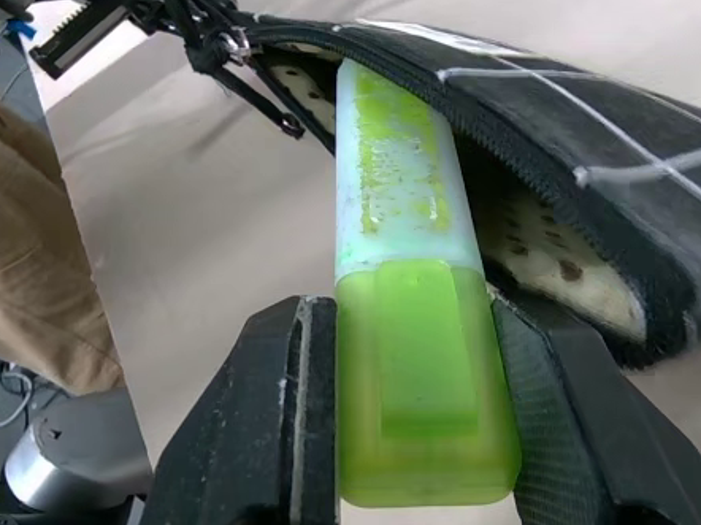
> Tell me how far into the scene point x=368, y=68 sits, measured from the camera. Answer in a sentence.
The camera sees point x=368, y=68 at a depth of 5 inches.
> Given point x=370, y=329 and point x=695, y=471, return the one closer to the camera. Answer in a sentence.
Of point x=370, y=329 and point x=695, y=471, nearest the camera position is point x=695, y=471.
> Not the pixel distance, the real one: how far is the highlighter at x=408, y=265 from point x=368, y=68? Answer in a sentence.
The Euclidean distance from the highlighter at x=408, y=265 to point x=368, y=68 measures 2 inches.
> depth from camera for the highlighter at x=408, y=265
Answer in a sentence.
The estimated depth of the highlighter at x=408, y=265 from the camera is 4 inches.
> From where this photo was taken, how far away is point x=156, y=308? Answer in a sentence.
From the lens, point x=156, y=308 is about 11 inches away.
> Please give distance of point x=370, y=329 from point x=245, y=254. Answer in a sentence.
Going straight from point x=370, y=329 to point x=245, y=254 covers 8 inches.
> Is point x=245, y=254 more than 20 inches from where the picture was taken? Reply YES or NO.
NO.
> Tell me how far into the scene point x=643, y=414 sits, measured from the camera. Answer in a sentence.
In camera coordinates, point x=643, y=414 has a depth of 3 inches.
